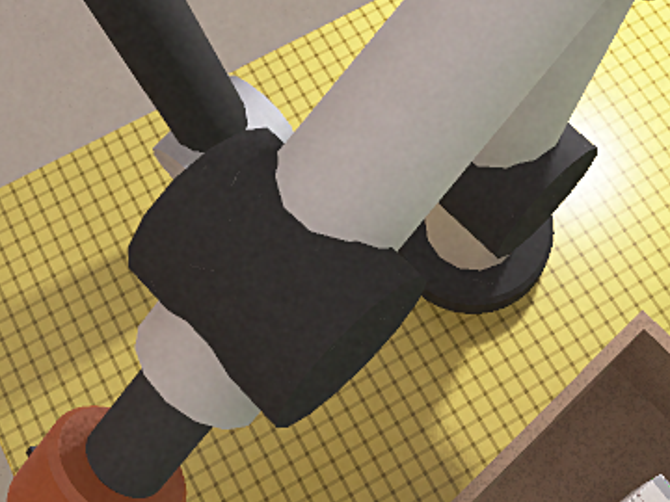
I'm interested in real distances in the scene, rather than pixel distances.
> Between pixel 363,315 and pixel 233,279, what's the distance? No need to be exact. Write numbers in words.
six centimetres
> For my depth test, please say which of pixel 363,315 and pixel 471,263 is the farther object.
pixel 471,263
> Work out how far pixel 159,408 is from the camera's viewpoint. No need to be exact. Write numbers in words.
fifty-eight centimetres
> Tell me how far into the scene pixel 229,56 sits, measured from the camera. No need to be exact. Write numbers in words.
two hundred five centimetres
